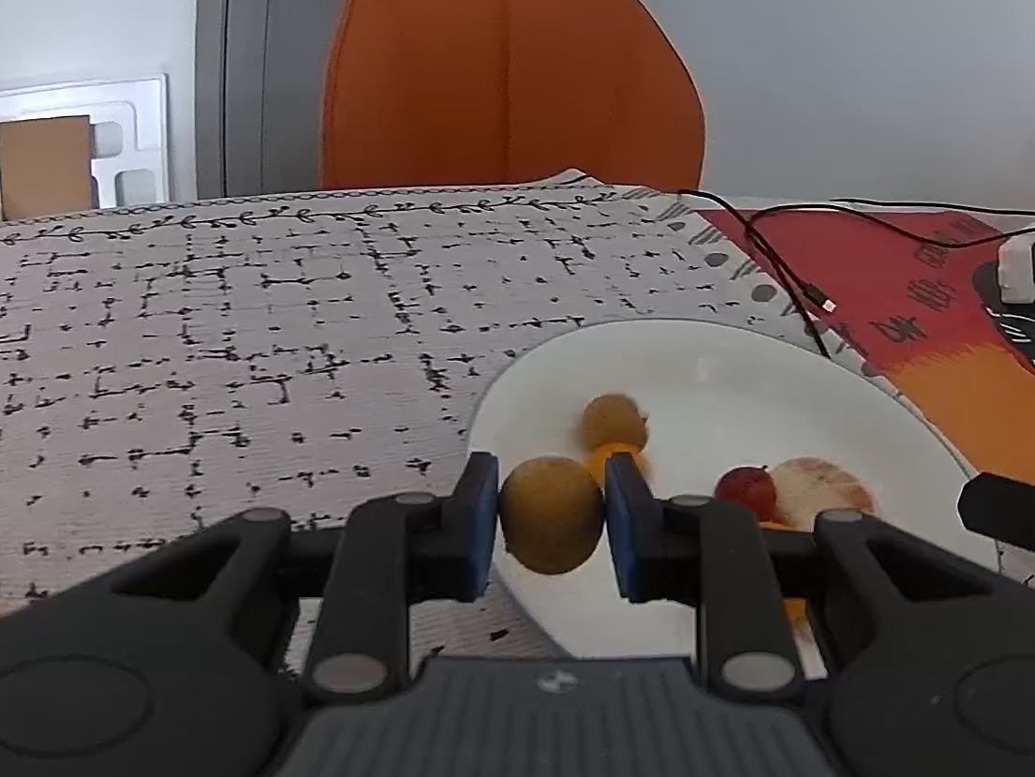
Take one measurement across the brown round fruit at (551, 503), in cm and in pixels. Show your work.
Physical span ≈ 2.3 cm
Edge pixels: (551, 456), (551, 574)
Apparent span = 574 - 456 = 118 px
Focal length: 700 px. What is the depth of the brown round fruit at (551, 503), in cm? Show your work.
Depth = focal length × physical span / apparent span = 700 × 2.3 / 118 = 13.6 cm
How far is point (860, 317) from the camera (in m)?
0.465
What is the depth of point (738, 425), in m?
0.305
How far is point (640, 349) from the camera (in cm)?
30.8
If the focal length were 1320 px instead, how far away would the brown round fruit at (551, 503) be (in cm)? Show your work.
Depth = focal length × physical span / apparent span = 1320 × 2.3 / 118 = 25.7 cm
